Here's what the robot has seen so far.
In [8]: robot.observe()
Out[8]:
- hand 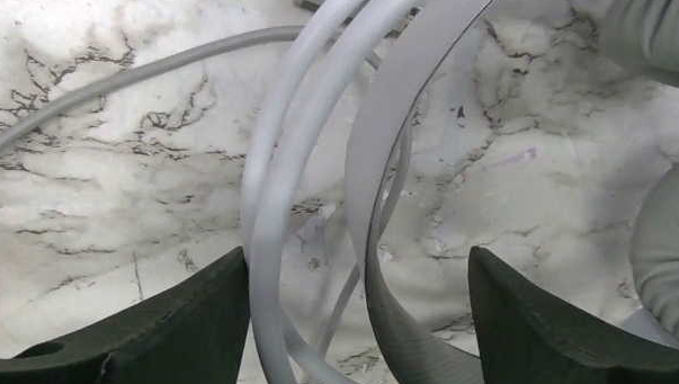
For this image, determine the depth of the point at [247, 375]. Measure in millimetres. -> The z-distance from the camera to the point at [247, 375] is 207 mm.
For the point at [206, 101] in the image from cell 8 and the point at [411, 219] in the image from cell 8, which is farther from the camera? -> Measured from the camera, the farther of the point at [206, 101] in the image from cell 8 and the point at [411, 219] in the image from cell 8 is the point at [411, 219] in the image from cell 8.
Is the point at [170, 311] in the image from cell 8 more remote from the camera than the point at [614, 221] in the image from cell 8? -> No.
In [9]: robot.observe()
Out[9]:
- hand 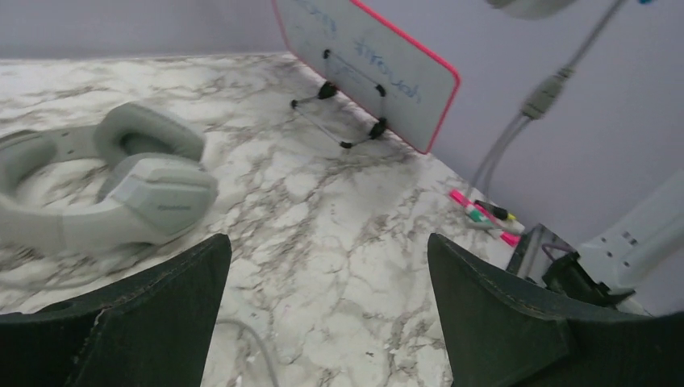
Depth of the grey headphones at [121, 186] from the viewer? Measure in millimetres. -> From the viewpoint of this photo, the grey headphones at [121, 186] are 317 mm away.
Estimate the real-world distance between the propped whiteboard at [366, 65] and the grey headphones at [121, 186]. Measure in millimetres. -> The Euclidean distance from the propped whiteboard at [366, 65] to the grey headphones at [121, 186] measures 455 mm.
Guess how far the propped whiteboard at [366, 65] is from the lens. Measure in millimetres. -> From where the picture was taken, the propped whiteboard at [366, 65] is about 627 mm away.
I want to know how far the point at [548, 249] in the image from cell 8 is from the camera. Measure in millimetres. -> The point at [548, 249] in the image from cell 8 has a depth from the camera of 223 mm.
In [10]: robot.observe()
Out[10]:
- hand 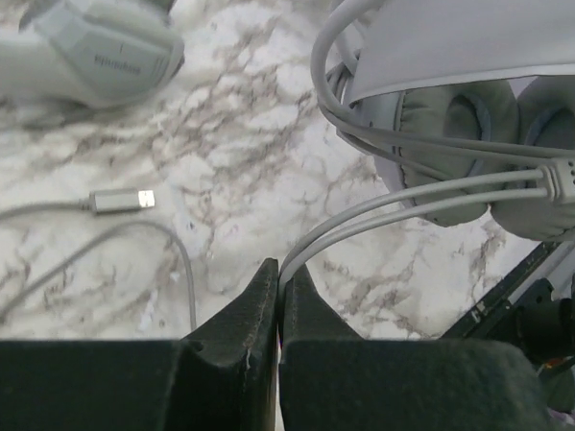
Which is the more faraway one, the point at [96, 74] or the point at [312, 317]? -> Of the point at [96, 74] and the point at [312, 317], the one sitting further away is the point at [96, 74].
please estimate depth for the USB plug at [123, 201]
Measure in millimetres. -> The distance between the lens and the USB plug at [123, 201] is 334 mm.
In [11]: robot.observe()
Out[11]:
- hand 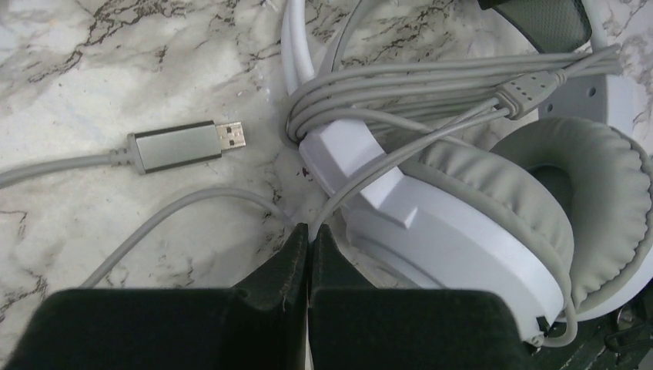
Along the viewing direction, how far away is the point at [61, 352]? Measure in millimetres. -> Measured from the camera, the point at [61, 352] is 29 mm away.
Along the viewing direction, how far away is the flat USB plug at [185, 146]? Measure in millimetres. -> The flat USB plug at [185, 146] appears at a camera distance of 145 mm.
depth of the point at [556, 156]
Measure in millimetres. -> The photo places the point at [556, 156] at a depth of 157 mm.
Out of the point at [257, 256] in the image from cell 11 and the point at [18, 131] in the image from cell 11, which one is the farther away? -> As for the point at [257, 256] in the image from cell 11 and the point at [18, 131] in the image from cell 11, the farther away is the point at [257, 256] in the image from cell 11.
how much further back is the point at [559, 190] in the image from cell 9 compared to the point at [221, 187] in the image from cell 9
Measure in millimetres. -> With the point at [221, 187] in the image from cell 9 set to zero depth, the point at [559, 190] in the image from cell 9 sits at 251 mm.
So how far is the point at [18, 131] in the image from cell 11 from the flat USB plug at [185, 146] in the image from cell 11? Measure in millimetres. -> The actual distance between the point at [18, 131] in the image from cell 11 and the flat USB plug at [185, 146] in the image from cell 11 is close to 60 mm.
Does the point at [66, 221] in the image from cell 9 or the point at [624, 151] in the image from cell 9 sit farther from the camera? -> Measured from the camera, the farther of the point at [66, 221] in the image from cell 9 and the point at [624, 151] in the image from cell 9 is the point at [624, 151] in the image from cell 9.
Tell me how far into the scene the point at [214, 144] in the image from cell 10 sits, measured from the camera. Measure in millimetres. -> The camera's distance to the point at [214, 144] in the image from cell 10 comes out to 405 mm.
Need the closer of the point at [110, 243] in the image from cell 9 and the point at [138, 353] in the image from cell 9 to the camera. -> Between the point at [110, 243] in the image from cell 9 and the point at [138, 353] in the image from cell 9, the one more in the foreground is the point at [138, 353] in the image from cell 9.
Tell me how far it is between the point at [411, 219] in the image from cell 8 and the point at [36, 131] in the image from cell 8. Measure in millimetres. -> A straight line from the point at [411, 219] in the image from cell 8 to the point at [36, 131] in the image from cell 8 would be 137 mm long.
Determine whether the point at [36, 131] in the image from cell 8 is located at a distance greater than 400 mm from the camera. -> No.
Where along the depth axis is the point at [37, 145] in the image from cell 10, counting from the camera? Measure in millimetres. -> In camera coordinates, the point at [37, 145] in the image from cell 10 has a depth of 331 mm.
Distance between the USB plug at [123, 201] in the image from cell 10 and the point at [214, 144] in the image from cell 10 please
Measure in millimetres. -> Measured in 3D, the distance from the USB plug at [123, 201] in the image from cell 10 to the point at [214, 144] in the image from cell 10 is 109 mm.
